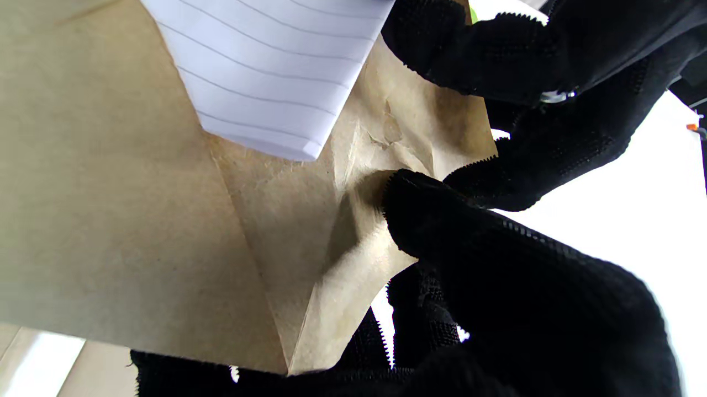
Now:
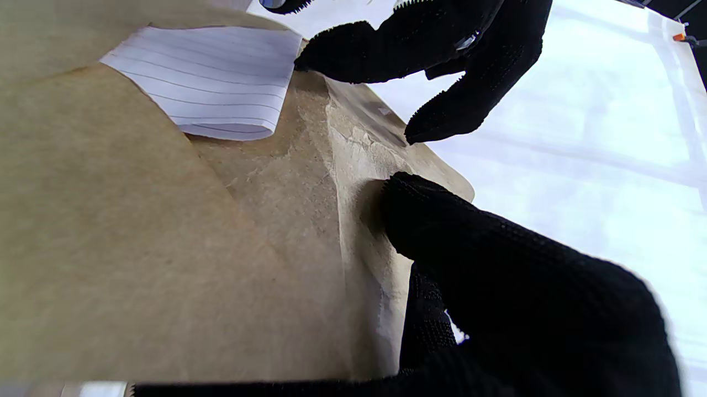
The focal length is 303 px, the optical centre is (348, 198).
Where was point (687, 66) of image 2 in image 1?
[695, 156]
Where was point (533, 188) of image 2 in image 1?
hidden
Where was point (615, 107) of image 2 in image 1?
[620, 177]
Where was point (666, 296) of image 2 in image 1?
hidden
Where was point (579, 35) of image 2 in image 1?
hidden
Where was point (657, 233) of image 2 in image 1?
hidden
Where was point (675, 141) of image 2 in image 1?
[668, 223]
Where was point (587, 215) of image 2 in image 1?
hidden
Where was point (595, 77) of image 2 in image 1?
hidden
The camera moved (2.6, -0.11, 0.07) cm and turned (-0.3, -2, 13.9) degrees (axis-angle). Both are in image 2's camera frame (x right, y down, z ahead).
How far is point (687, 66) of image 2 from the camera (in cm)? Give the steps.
In image 1: (695, 156)
Lens distortion: too large to triangulate
Depth by eye: about 76.8 cm
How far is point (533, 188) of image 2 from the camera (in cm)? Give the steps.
In image 1: hidden, so can't triangulate
Depth by eye: about 54.2 cm
